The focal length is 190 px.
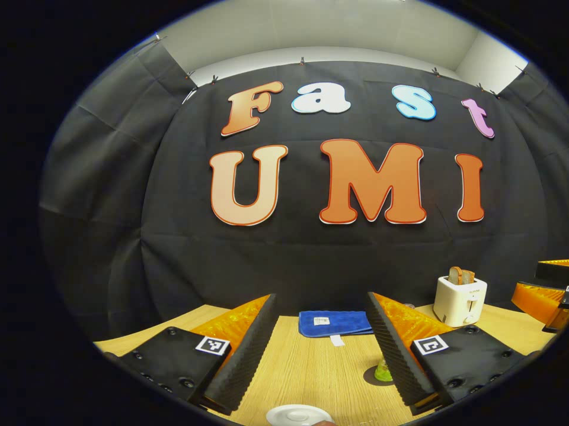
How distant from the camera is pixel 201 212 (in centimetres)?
66.8

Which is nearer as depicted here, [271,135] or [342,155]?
[342,155]

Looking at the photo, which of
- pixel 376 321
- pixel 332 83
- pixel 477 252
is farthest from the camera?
pixel 332 83

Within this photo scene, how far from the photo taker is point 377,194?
53.1cm

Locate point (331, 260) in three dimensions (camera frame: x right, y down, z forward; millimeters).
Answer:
(144, 171, 571)

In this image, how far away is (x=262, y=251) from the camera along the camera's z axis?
63.0 cm

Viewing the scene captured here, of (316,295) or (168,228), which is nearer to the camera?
(316,295)

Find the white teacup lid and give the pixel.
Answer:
[298,415]

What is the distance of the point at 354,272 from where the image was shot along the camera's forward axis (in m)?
0.546

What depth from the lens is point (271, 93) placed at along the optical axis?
26.36 inches

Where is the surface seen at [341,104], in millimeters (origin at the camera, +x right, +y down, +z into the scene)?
(204, -499, 620)

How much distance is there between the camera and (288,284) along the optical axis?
60.6 centimetres

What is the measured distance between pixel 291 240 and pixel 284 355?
403 mm

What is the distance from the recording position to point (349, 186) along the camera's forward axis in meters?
0.565

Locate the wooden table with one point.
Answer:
(320, 373)

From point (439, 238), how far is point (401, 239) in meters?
0.140

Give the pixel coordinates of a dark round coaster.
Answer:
(372, 376)

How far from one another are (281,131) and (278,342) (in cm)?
79.5

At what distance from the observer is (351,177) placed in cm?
56.2

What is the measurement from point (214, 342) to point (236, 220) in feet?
1.966
